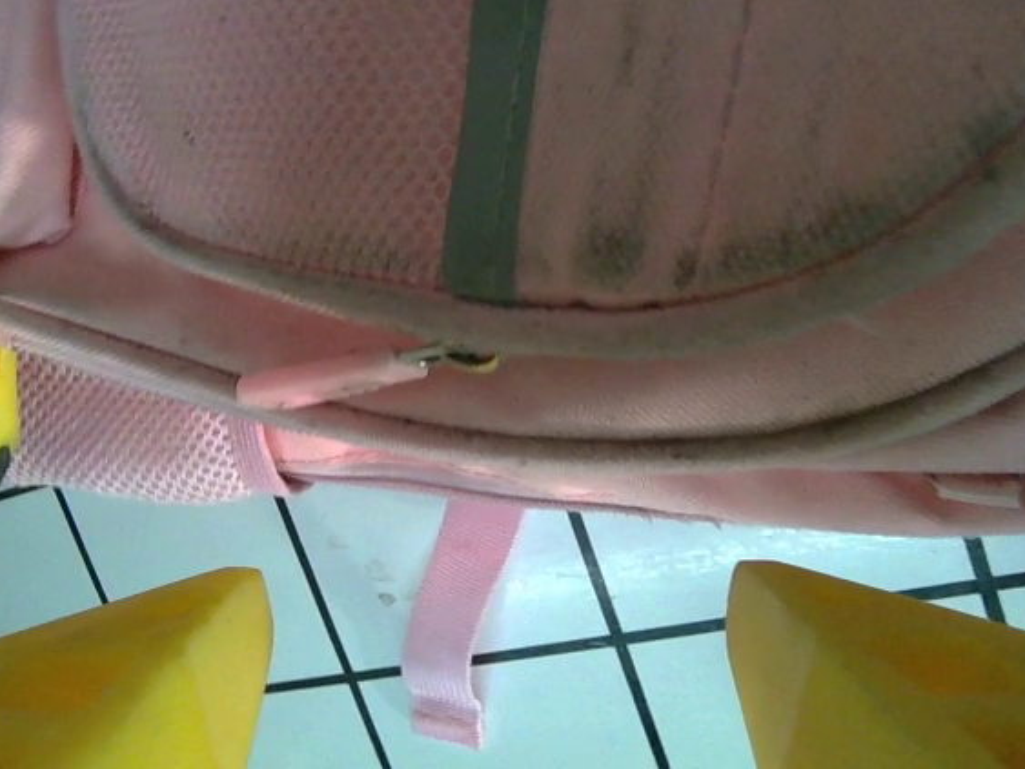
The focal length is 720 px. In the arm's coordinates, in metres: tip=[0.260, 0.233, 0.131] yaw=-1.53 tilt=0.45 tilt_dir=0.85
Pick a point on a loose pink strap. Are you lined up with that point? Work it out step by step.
Loose pink strap: at (454, 625)
Going straight down, the gripper lands at: (629, 394)
Gap right in the image ≈ -0.056 m
Gap up in the image ≈ -0.082 m
Image right, in the arm's axes = (cos(yaw), sin(yaw)) = (cos(-1.53), sin(-1.53)) = (0.041, -0.999)
Image up, in the arm's axes = (-sin(yaw), cos(yaw)) = (0.999, 0.041)
Move = gap right × image right + gap up × image up = -0.056 × (0.041, -0.999) + (-0.082) × (0.999, 0.041) = (-0.084, 0.053) m
Goal = tip + move = (0.260, 0.233) + (-0.084, 0.053) = (0.176, 0.286) m
Length of the move = √((-0.084)² + 0.053²) = 0.099 m
Lined up (within 0.02 m)? 0.099 ≥ 0.02, so no
